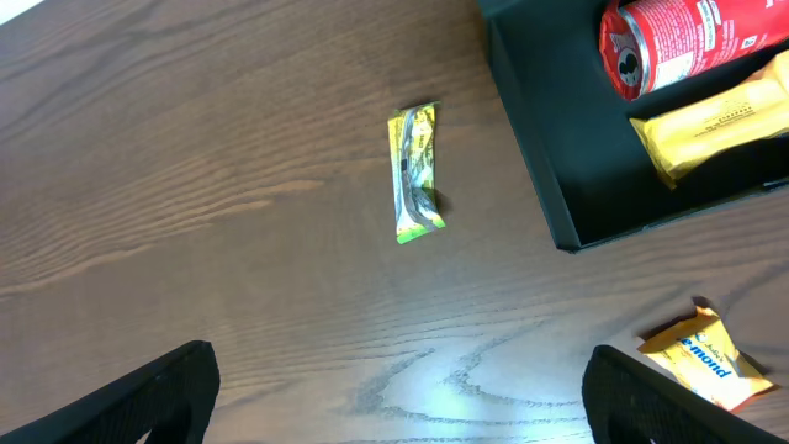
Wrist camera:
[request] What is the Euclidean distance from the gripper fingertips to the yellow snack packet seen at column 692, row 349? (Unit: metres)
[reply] The yellow snack packet seen at column 692, row 349 sits 0.305 m from the gripper's fingertips.
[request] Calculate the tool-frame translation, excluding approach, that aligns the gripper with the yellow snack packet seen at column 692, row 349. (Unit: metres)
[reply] Aligning the claw with the yellow snack packet seen at column 692, row 349 in the gripper's frame takes 0.221 m to the right and 0.144 m down.
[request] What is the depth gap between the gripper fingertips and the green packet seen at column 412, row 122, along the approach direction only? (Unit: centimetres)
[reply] Looking down the gripper's axis, the fingertips are behind the green packet seen at column 412, row 122 by 27.9 cm.
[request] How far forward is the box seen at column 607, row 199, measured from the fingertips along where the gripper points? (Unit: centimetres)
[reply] The remaining forward travel before the fingers are even with the box seen at column 607, row 199 is 23.9 cm.
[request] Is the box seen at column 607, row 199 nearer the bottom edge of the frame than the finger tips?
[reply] No.
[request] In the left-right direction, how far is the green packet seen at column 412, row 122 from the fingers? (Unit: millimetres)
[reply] The horizontal offset in the image from the tool tip to the green packet seen at column 412, row 122 is 13 mm to the right.
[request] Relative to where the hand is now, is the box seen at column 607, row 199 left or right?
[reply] With the gripper as reference, the box seen at column 607, row 199 sits to the right.
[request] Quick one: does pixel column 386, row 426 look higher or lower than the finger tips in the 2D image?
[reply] Pixel column 386, row 426 is lower in the 2D image.
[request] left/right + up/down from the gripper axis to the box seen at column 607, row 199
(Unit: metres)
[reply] In the tool frame, pointing the fingers straight at the box seen at column 607, row 199 calls for a shift of 0.176 m to the right and 0.058 m down.
